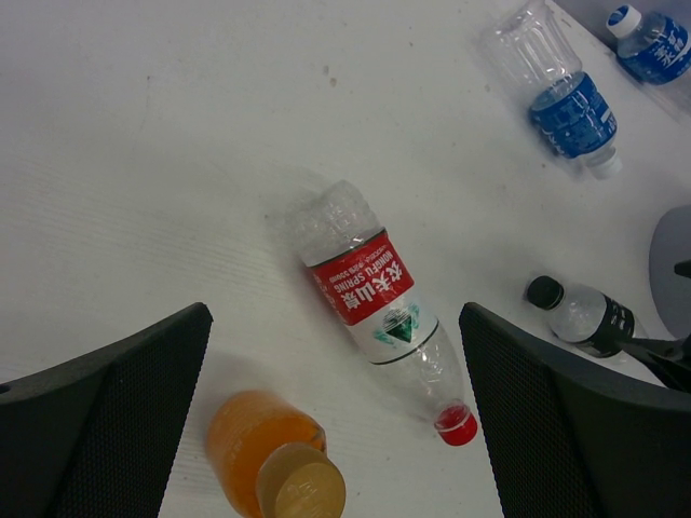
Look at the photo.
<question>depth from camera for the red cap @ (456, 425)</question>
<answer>Approximately 33.5 cm.</answer>
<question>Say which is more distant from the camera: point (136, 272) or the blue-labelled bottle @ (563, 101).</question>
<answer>The blue-labelled bottle @ (563, 101).</answer>
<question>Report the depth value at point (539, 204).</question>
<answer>Approximately 46.1 cm.</answer>
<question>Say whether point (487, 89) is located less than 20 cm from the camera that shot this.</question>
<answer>No.</answer>
